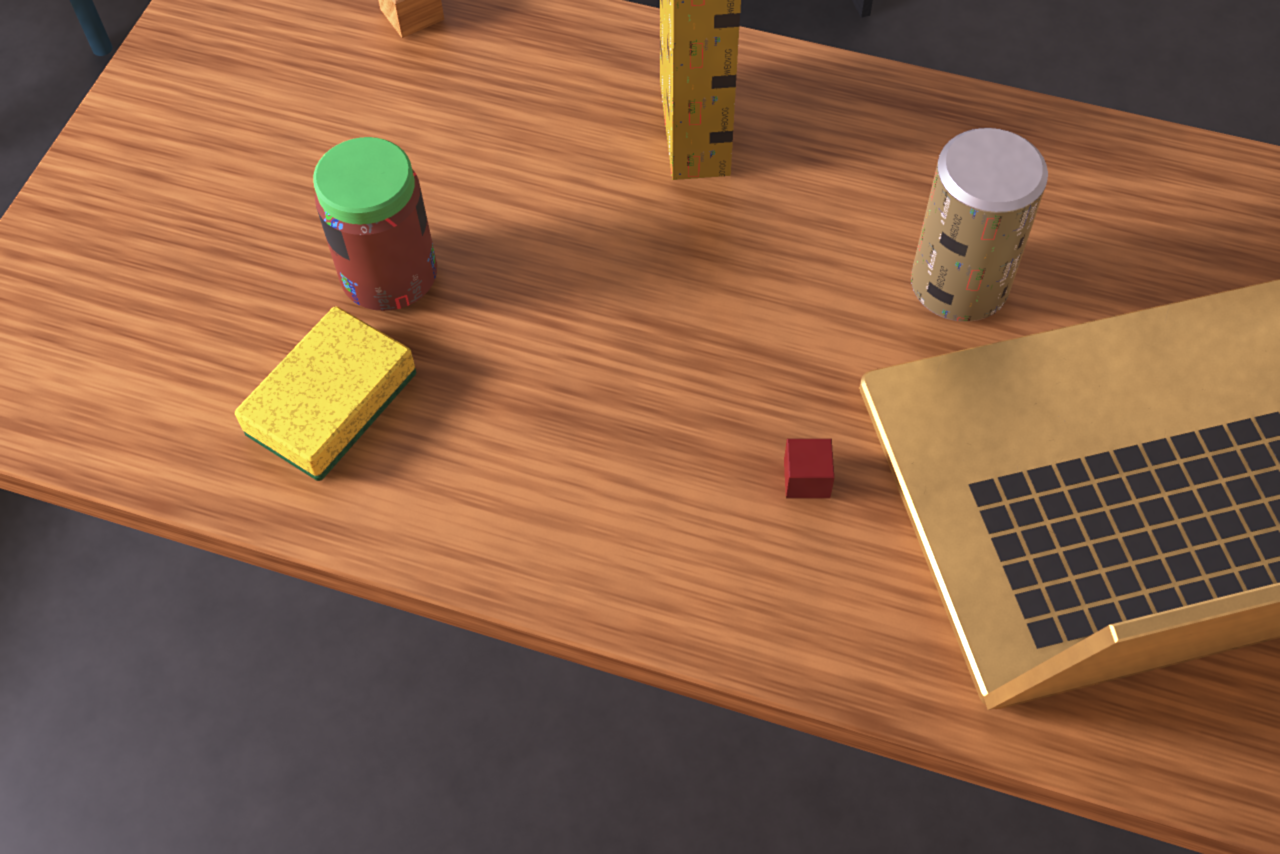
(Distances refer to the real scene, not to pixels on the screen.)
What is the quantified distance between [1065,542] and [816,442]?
15.9cm

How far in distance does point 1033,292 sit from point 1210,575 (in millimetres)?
227

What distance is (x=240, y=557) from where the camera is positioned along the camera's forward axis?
0.92 m

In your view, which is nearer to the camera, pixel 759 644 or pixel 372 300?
pixel 759 644

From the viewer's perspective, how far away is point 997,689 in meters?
0.81

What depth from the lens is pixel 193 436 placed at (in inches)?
37.18

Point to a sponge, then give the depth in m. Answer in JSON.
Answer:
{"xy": [326, 393], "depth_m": 0.926}

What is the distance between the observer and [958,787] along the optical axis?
153.4 centimetres

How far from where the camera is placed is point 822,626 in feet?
2.86

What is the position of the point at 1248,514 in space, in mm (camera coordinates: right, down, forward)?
(367, 53, 891)

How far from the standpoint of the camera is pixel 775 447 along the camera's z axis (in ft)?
3.07

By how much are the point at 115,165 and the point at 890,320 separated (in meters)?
0.56

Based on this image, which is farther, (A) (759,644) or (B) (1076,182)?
(B) (1076,182)

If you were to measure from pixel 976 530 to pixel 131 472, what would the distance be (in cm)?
52.6

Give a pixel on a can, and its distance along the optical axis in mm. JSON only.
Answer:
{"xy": [977, 223], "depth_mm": 891}

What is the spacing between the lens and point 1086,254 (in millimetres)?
1009

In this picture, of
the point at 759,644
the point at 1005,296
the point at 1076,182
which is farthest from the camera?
the point at 1076,182

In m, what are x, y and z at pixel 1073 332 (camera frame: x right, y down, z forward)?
(0.282, -0.062, 0.962)

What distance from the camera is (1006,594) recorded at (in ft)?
2.85
